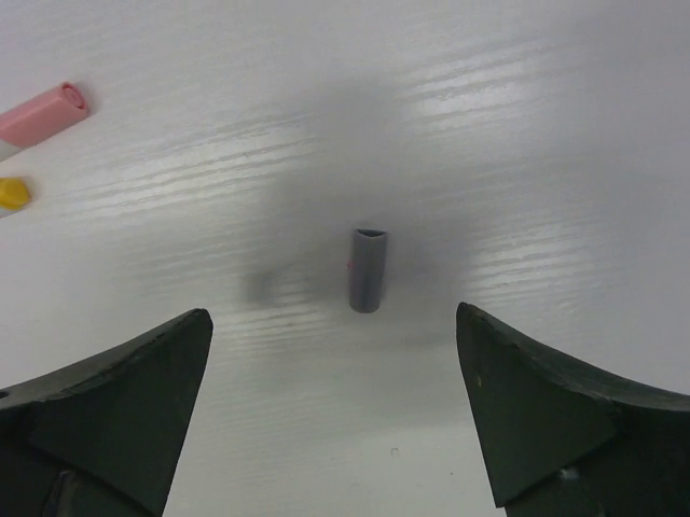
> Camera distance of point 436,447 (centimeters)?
18.8 cm
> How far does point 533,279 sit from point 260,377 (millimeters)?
118 mm
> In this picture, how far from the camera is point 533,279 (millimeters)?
163 mm
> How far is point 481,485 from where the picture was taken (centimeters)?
19.3 cm
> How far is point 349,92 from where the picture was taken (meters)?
0.146 m
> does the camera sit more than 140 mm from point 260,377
yep
